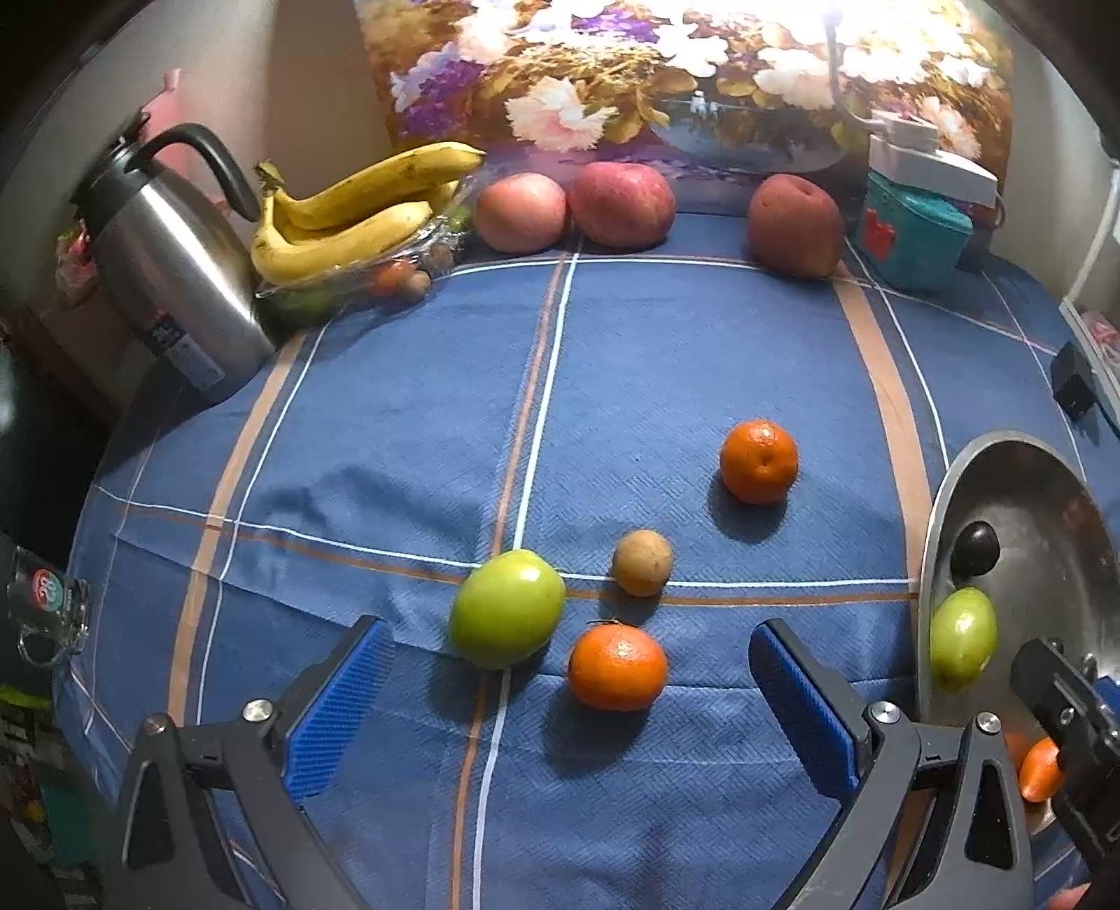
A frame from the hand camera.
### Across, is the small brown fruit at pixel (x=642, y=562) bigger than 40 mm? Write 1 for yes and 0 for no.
0

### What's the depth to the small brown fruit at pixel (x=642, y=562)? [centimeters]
Approximately 16.5 cm.

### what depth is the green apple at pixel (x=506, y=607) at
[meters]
Approximately 0.151 m.

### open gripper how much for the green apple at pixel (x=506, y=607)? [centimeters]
Approximately 3.9 cm.

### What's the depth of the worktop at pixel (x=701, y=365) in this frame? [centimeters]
Approximately 22.6 cm.

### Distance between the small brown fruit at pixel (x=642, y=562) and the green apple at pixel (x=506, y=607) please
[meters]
Approximately 0.055 m.

